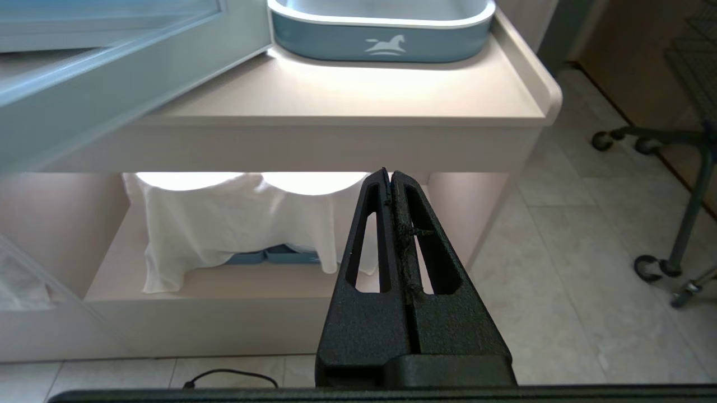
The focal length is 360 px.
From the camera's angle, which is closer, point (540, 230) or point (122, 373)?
point (122, 373)

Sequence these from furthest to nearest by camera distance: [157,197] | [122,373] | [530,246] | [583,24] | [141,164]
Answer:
1. [583,24]
2. [530,246]
3. [122,373]
4. [157,197]
5. [141,164]

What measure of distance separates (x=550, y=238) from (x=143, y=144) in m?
1.372

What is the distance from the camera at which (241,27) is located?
0.455 meters

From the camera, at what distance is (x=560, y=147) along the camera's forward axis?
1.691 metres

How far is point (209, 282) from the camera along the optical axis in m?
0.809

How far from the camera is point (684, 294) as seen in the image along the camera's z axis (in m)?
1.226

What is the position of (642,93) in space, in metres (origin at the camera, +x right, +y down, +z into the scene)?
(1.388, -0.546, 1.790)

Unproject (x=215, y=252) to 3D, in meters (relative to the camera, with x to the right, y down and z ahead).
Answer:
(-0.308, 0.103, 0.780)

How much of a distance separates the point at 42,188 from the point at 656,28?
93.61 inches

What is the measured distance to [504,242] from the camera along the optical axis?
1359 mm

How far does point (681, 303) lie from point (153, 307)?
1.609m

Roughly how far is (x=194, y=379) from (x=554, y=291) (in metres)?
1.169

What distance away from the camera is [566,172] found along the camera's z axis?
62.96 inches

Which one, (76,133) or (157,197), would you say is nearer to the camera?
(76,133)

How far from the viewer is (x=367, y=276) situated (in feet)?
2.719

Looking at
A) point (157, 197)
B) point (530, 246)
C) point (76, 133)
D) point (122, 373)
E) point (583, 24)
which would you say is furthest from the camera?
point (583, 24)

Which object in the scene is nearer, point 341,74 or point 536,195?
point 341,74

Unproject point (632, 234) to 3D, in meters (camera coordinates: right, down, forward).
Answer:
(1.056, 0.120, 1.410)

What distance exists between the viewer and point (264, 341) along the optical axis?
98.8 cm

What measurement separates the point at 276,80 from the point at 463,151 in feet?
0.856

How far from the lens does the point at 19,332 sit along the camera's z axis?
87.6cm

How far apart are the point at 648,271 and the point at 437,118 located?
1.285m
